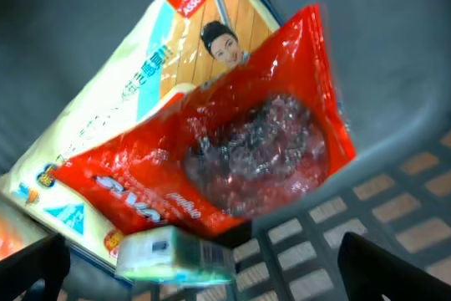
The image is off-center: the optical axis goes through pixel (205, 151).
1. Please report the offset of the cream packet from the fingertips as a signed x, y, z triple in mm along the camera axes x right, y down, z forward.
-44, -67, 57
